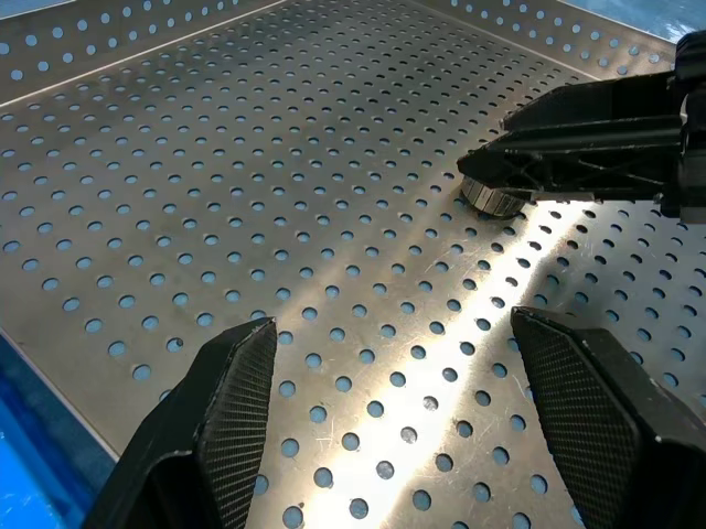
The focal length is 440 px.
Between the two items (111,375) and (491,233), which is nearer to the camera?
(111,375)

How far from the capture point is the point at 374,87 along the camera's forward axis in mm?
300

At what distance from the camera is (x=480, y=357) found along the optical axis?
0.590 ft

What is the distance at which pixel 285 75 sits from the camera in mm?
296

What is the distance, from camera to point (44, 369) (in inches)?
6.21

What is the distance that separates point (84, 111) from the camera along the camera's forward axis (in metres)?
0.248

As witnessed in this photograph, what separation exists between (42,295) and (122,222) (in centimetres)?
4.7

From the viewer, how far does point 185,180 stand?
0.737 feet

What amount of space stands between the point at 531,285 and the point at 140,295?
176 mm

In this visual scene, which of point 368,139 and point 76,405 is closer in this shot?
point 76,405

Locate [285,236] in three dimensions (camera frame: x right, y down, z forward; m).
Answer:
(-0.033, -0.015, 0.209)

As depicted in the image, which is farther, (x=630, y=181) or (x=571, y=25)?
(x=571, y=25)

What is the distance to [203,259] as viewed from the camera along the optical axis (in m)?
0.196

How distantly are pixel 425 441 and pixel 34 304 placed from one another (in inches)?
6.42

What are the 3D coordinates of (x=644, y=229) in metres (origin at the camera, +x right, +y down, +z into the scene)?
(0.161, -0.021, 0.237)

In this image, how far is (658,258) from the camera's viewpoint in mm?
225

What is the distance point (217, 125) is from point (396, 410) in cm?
19.2

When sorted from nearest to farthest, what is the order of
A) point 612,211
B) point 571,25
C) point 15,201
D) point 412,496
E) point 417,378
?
1. point 412,496
2. point 417,378
3. point 15,201
4. point 612,211
5. point 571,25

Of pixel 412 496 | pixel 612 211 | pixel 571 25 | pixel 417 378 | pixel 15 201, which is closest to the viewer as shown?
pixel 412 496

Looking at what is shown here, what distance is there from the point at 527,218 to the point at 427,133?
3.33 inches

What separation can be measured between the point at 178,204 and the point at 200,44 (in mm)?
161

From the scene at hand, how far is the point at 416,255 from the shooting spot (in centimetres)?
21.1

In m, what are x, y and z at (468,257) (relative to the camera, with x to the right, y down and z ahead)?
(0.056, -0.005, 0.213)
